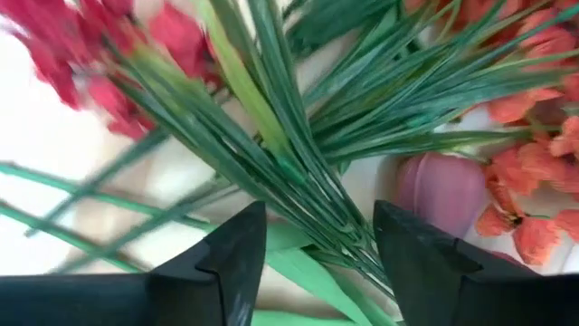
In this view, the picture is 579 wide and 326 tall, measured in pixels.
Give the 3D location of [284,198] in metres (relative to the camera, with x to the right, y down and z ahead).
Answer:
(-0.004, 0.015, 0.130)

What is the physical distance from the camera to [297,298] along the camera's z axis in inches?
6.17

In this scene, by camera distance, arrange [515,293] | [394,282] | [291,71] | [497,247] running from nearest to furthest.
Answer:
1. [515,293]
2. [394,282]
3. [291,71]
4. [497,247]

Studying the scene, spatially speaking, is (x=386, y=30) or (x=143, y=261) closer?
(x=386, y=30)

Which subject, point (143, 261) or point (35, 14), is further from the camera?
point (143, 261)

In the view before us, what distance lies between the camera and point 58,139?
0.516 feet

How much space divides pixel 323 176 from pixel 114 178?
0.114 meters

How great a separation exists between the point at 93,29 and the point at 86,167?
74 mm

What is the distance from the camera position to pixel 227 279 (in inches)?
2.38

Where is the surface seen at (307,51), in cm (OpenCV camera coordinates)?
(0.6, -5.5, 14.1)

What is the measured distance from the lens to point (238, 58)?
4.65 inches

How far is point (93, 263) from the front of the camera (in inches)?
6.40

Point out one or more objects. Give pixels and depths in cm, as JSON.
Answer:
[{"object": "tulip bud", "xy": [444, 189], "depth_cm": 12.2}]

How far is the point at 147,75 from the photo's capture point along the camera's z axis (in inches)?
4.89

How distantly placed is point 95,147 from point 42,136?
1.21 inches

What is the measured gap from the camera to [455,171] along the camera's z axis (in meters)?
0.122

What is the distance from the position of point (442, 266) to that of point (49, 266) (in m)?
0.203

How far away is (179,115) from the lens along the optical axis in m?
0.125
